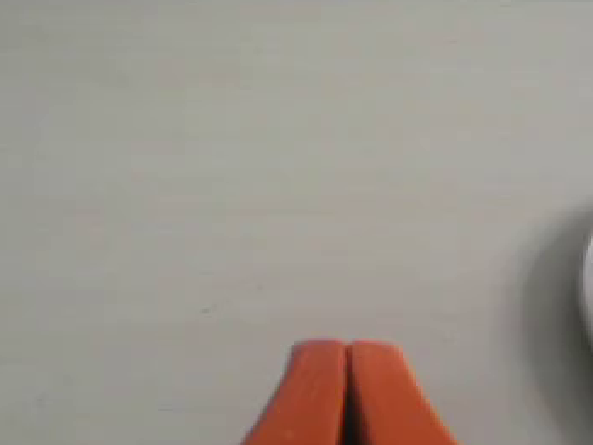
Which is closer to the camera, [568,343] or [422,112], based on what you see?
[568,343]

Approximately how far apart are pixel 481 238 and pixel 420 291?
0.174ft

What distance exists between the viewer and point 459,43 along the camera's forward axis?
58.5 centimetres

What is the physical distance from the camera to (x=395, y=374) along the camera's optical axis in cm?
10.3

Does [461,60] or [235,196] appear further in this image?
[461,60]

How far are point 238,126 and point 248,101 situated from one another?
0.030 m

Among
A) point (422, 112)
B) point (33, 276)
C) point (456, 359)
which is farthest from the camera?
point (422, 112)

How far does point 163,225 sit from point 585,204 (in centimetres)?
21.8

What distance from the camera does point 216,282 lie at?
0.381 m

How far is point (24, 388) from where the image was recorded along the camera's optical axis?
33.2 centimetres

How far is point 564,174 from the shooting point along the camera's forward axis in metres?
0.457

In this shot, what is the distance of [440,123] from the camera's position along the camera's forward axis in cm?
49.8

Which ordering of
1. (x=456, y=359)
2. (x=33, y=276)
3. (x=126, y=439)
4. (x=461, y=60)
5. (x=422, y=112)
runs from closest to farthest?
(x=126, y=439) → (x=456, y=359) → (x=33, y=276) → (x=422, y=112) → (x=461, y=60)

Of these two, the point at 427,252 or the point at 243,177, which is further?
the point at 243,177

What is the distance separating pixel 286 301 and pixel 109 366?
7.9 cm

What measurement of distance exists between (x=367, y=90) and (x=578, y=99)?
0.446 ft

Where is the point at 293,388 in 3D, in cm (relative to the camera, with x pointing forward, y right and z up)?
(10.1, 0.0, -2.0)

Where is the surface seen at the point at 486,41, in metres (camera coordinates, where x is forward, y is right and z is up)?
(0.589, 0.137, 0.130)

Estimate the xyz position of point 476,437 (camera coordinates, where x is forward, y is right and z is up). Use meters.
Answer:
(0.316, 0.068, -0.081)

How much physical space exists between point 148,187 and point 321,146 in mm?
100

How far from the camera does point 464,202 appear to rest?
0.433m

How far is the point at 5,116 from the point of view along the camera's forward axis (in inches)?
19.25

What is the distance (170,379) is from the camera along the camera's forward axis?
336 millimetres
